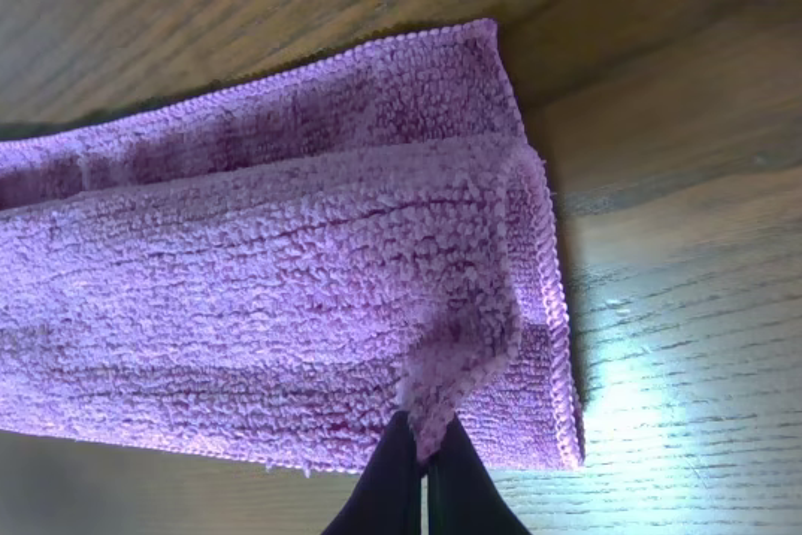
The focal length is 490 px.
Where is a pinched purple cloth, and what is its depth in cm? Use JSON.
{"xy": [251, 269], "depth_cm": 12.1}
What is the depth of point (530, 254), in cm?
12.0
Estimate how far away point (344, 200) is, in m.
0.106
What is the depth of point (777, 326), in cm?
11.3
